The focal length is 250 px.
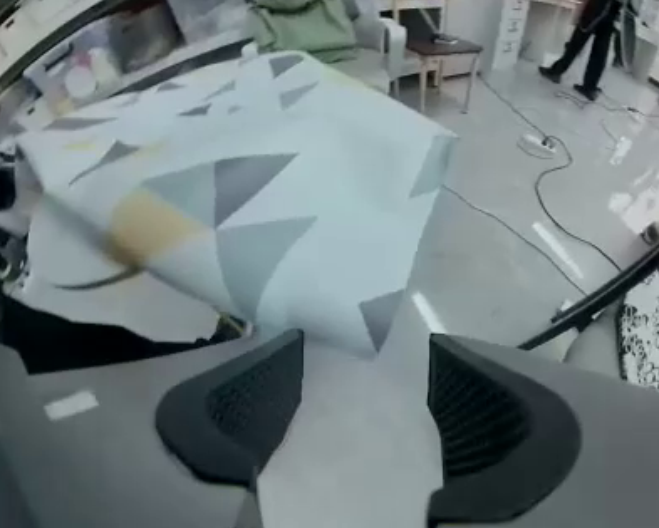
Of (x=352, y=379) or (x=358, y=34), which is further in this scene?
(x=358, y=34)

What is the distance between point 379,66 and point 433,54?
0.383 metres

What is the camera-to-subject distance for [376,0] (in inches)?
27.30

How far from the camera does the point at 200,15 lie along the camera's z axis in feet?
2.518

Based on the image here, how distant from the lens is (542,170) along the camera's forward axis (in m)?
0.944

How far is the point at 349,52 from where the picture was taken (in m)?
0.799

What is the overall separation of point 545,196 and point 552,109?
3.298 ft

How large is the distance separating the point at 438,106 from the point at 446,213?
899 millimetres

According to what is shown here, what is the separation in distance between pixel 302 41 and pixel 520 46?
2.453 metres

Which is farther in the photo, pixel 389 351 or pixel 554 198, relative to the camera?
pixel 554 198

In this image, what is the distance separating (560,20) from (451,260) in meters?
2.880

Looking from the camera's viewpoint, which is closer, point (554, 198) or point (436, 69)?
point (554, 198)

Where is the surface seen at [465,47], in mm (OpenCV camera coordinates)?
(677, -1084, 879)

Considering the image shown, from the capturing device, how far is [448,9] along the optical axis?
90.7cm

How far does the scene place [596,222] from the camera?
76.6 cm

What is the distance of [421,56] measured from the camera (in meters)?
0.901

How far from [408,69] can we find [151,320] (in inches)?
76.64

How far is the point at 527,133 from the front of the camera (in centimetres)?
107.8

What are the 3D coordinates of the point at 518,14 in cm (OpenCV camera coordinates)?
(148.9, -194.8, 106.2)

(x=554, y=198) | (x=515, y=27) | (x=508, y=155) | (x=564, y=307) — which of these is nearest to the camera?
(x=564, y=307)

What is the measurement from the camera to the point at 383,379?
0.717 meters

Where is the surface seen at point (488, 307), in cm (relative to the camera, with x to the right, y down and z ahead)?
(50.9, 15.9, 73.6)

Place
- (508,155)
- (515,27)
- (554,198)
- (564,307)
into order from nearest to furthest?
(564,307) < (554,198) < (508,155) < (515,27)
